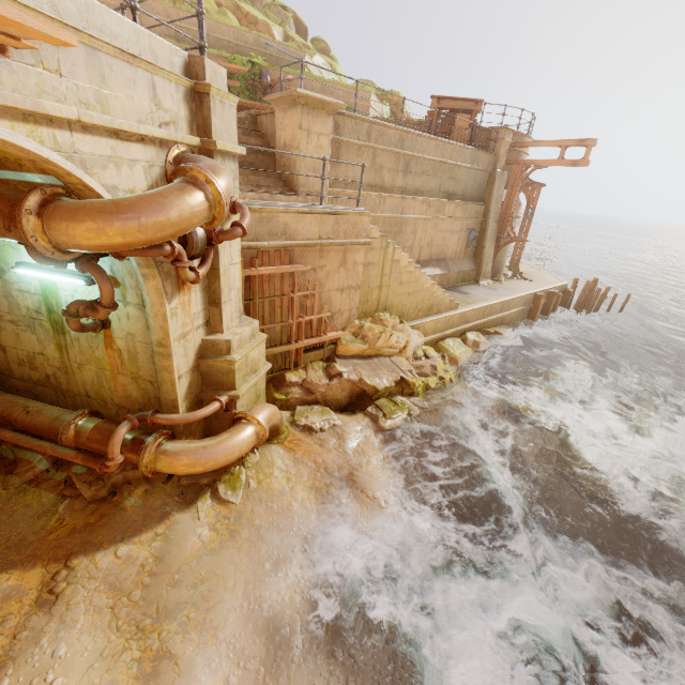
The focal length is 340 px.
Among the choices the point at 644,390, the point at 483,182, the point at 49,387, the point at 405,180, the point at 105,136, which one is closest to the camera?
the point at 105,136

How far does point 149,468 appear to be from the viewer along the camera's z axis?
5258 mm

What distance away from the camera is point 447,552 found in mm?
6301

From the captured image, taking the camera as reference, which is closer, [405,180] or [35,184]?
[35,184]

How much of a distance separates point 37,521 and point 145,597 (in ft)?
7.19

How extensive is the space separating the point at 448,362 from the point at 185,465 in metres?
9.29

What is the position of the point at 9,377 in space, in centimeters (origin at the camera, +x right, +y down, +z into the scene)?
(-632, 66, 649)

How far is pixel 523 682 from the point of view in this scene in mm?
4738

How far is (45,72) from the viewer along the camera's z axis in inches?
116

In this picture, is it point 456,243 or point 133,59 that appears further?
point 456,243

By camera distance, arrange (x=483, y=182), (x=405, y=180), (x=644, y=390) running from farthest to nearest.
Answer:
(x=483, y=182), (x=644, y=390), (x=405, y=180)

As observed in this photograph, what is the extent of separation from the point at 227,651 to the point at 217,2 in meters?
30.3

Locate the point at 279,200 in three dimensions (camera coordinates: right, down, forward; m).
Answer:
(-1.67, -3.78, 9.13)

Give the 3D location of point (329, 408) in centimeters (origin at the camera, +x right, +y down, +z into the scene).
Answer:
(-33, 164, 851)

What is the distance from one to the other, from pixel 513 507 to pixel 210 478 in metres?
6.23

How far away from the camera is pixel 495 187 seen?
16.1 m

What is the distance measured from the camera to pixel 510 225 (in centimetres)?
1714

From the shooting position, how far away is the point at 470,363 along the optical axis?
13.1 meters

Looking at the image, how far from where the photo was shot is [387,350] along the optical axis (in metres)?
10.0

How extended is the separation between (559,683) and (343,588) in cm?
321

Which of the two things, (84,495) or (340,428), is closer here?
(84,495)

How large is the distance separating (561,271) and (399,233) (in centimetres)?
3381

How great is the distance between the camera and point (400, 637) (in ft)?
16.4
